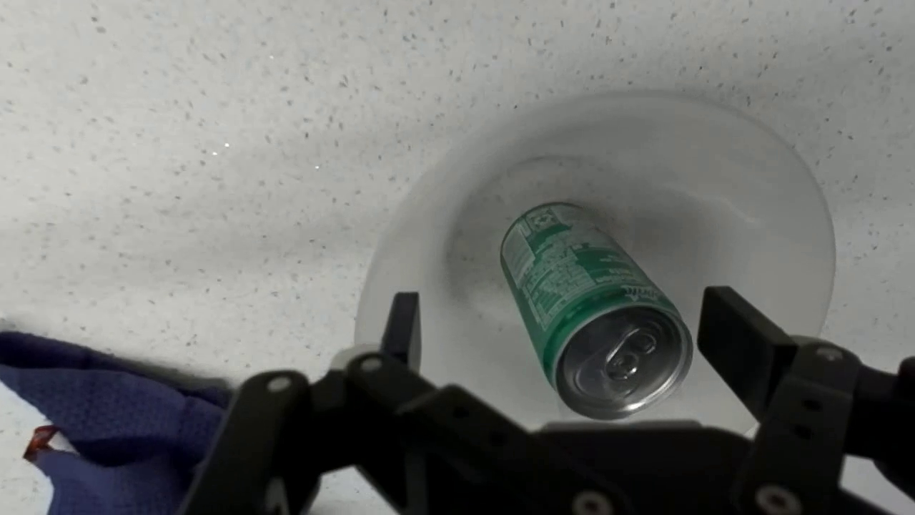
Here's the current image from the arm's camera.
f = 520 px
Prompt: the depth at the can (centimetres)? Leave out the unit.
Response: 21.1

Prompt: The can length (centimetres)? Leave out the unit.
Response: 10.7

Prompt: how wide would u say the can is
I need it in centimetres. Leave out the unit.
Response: 5.3

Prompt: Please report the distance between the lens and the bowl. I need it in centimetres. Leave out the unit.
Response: 29.4

